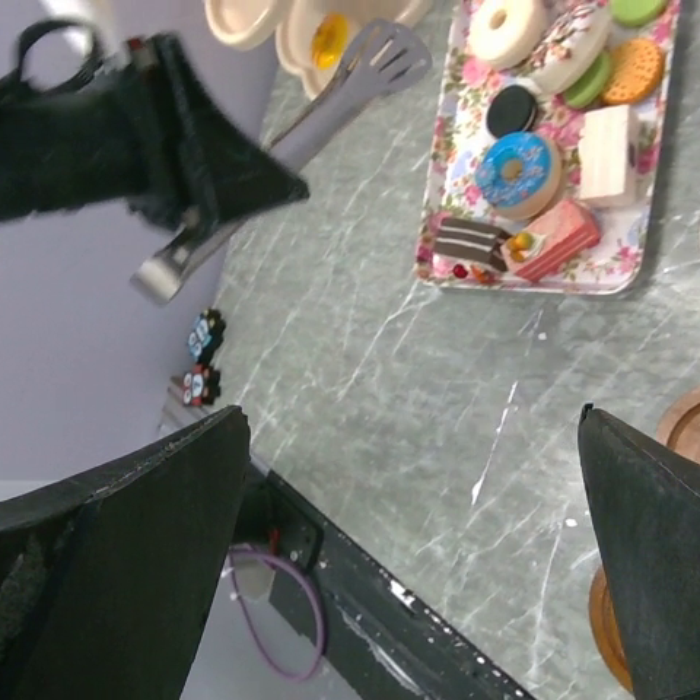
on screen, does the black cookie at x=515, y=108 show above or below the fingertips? above
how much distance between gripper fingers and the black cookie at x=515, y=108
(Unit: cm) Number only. 39.9
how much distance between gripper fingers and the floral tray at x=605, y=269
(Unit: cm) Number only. 31.3
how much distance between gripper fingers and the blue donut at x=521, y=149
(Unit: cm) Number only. 34.9
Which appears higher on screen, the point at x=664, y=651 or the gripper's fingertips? the gripper's fingertips
